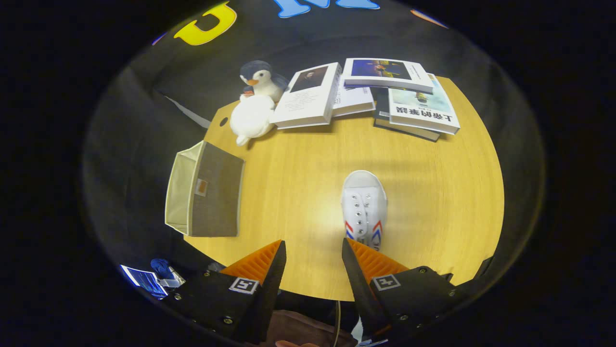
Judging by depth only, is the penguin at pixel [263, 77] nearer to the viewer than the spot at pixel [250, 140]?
Yes

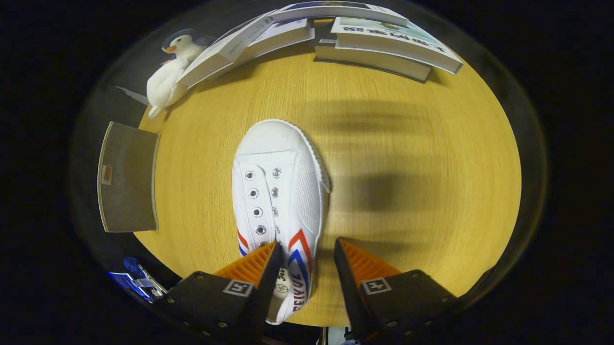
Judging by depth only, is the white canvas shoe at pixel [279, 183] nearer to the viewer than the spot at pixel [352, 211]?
Yes

